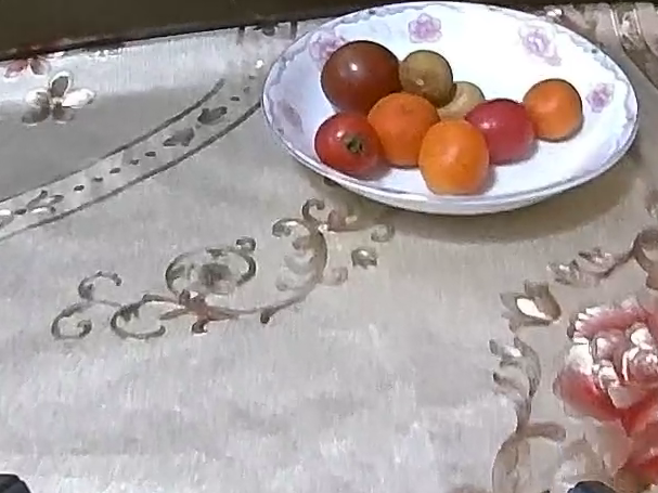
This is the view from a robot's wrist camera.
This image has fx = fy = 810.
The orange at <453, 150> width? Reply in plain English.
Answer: The orange at <453, 150> measures 1.2 inches across.
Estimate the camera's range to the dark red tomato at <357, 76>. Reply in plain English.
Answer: From where the picture was taken, the dark red tomato at <357, 76> is about 14.6 inches away.
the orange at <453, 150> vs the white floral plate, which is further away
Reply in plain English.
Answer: Seen from the camera, of the orange at <453, 150> and the white floral plate the further one is the white floral plate.
